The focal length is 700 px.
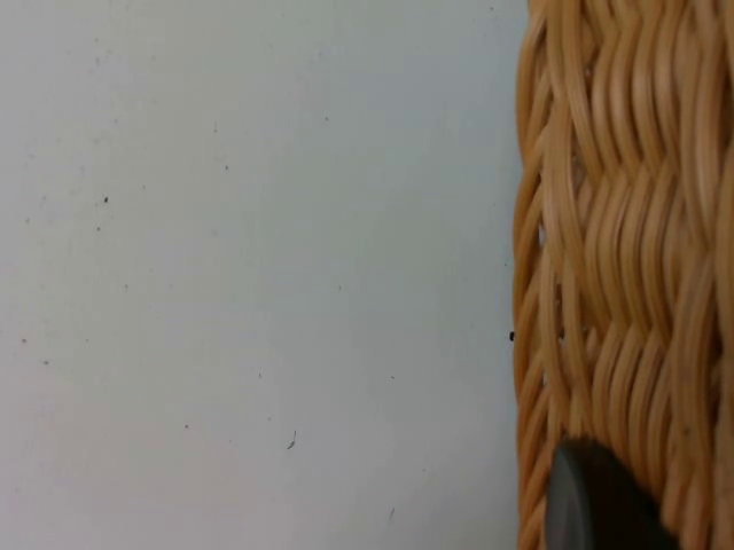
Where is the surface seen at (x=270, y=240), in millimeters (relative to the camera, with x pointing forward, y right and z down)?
(219, -31, -15)

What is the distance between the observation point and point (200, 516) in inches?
8.23

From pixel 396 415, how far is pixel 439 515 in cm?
4.1

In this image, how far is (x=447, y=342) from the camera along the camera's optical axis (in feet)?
0.82

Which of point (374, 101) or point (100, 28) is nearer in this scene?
point (100, 28)

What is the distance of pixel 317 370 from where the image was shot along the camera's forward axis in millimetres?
229

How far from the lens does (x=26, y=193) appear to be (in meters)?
0.18

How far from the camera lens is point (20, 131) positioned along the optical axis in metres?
0.18

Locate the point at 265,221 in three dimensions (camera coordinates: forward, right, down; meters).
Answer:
(0.218, -0.033, -0.021)

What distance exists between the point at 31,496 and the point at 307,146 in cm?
12.7

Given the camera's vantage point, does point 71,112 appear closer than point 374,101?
Yes

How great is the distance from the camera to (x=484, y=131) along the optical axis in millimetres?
245

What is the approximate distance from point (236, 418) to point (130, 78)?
0.337 feet

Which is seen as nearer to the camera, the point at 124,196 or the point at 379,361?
the point at 124,196

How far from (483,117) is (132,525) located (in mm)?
170

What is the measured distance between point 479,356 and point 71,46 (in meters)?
0.16

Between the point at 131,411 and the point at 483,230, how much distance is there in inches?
5.12

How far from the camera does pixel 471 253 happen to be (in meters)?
0.25

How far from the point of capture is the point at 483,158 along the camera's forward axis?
24.6 cm

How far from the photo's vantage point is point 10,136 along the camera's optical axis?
0.18 metres

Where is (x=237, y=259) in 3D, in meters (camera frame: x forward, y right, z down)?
(0.213, -0.040, -0.009)
